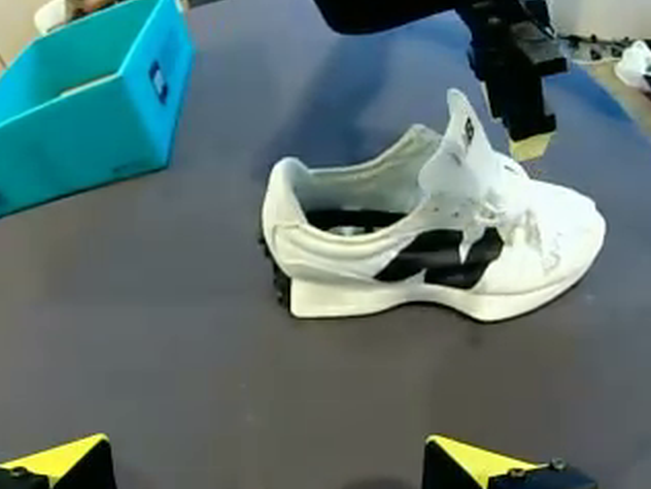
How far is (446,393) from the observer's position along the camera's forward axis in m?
0.301

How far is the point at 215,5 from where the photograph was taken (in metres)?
0.926

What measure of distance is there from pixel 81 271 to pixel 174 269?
118 mm

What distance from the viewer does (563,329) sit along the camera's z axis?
1.049ft

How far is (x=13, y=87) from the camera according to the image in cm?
57.5

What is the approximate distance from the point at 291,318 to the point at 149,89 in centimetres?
34.0

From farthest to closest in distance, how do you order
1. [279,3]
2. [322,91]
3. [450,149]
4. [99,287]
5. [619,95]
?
[619,95] > [279,3] > [322,91] > [99,287] > [450,149]

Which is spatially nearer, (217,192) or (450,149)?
(450,149)

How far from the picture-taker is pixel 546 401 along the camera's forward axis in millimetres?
284

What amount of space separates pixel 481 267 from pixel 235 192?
271 millimetres

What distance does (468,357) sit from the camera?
316mm

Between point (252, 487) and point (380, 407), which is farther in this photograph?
point (380, 407)

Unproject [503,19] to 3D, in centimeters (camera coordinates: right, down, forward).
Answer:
(8.2, -10.0, 16.5)

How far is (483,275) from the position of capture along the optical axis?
1.013 ft

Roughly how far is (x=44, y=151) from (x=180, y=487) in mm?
422

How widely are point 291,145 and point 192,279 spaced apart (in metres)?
0.205

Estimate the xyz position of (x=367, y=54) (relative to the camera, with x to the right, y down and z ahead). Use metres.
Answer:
(0.072, -0.296, 0.636)

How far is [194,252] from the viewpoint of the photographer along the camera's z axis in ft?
1.362

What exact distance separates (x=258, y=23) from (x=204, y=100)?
0.291 meters

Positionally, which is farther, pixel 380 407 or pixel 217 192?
pixel 217 192

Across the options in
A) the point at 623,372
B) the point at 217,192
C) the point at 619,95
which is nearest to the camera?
the point at 623,372

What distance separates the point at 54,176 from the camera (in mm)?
481

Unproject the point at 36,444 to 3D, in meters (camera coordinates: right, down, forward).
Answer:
(-0.253, 0.175, 0.293)
